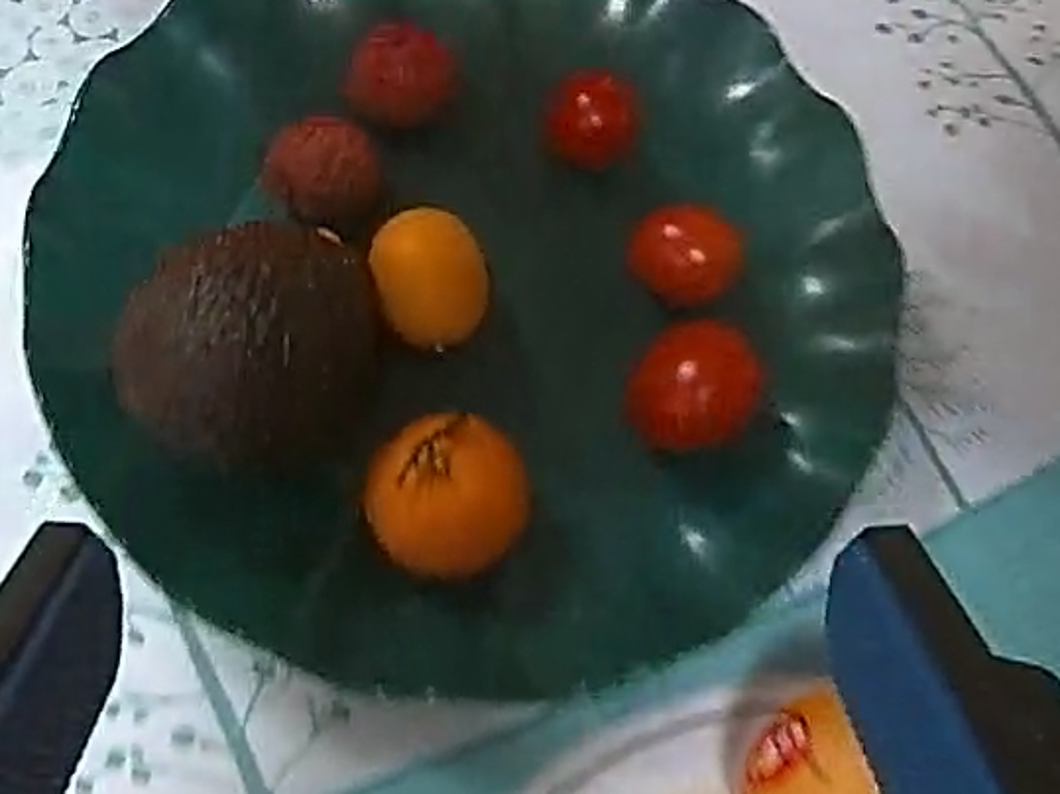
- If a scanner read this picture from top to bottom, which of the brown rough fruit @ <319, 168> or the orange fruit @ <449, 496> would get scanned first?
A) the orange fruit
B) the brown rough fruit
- B
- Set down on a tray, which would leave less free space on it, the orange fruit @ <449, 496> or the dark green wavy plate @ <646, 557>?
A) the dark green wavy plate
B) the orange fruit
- A
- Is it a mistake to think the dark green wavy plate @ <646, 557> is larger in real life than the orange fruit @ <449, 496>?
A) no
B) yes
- A
